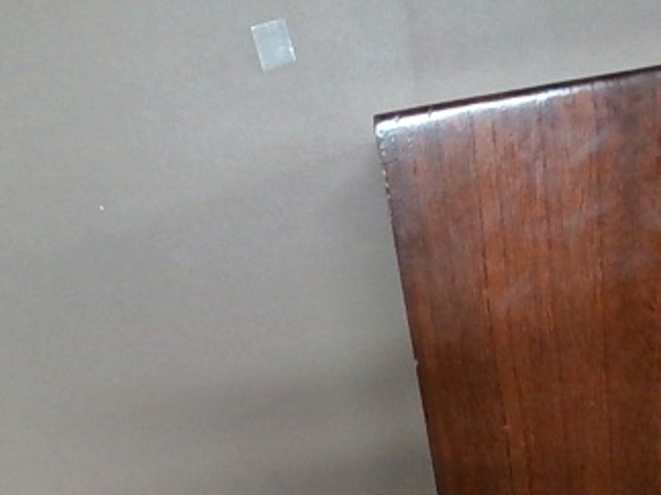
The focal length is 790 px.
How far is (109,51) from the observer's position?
57.2cm

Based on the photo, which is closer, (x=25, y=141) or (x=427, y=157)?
(x=427, y=157)

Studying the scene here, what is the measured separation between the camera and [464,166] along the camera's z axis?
0.36 m

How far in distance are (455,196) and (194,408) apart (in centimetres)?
31.3

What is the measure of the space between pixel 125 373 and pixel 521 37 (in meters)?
0.37

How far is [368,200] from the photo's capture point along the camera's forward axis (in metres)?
0.57

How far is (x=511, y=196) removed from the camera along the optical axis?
35.6cm

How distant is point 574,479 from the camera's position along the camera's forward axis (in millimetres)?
363

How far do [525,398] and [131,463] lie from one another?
0.35 meters

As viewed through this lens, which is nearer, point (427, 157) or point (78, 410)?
point (427, 157)

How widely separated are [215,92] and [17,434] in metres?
0.29

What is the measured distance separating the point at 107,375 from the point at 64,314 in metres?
0.05

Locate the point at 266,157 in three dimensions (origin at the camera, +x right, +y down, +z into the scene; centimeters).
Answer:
(-4.4, -6.2, 57.1)

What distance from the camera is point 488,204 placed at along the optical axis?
1.171ft

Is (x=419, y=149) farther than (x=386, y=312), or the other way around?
(x=386, y=312)

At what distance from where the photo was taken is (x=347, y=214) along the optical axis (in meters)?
0.57

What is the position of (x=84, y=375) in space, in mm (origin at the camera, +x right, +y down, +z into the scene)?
(-182, 96, 590)

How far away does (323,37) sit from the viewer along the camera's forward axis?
56.3 cm

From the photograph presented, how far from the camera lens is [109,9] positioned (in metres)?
0.57

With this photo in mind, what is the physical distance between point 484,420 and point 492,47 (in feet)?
0.96

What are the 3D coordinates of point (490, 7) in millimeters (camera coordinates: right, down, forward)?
(109, -162, 555)
